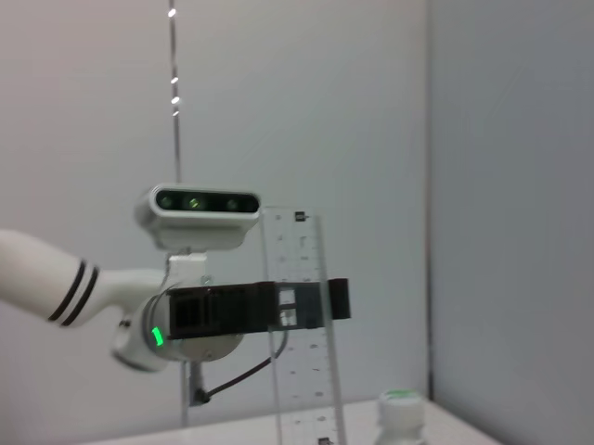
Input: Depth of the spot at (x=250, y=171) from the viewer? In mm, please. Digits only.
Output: 841
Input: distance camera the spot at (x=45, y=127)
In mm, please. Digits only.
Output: 753
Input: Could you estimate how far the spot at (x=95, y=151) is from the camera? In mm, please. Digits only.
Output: 774
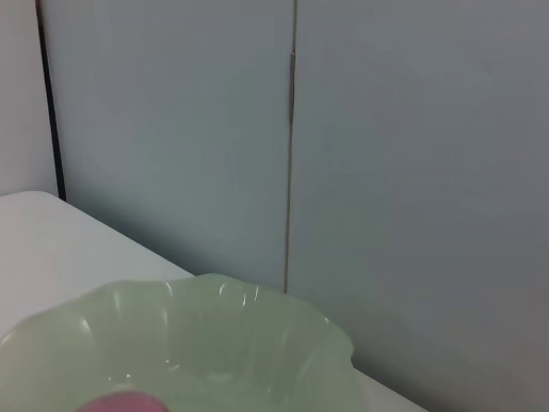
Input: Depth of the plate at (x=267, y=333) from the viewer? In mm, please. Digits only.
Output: 420
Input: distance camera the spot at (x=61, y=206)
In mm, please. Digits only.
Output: 708
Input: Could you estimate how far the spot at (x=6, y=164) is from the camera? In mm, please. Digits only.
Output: 723
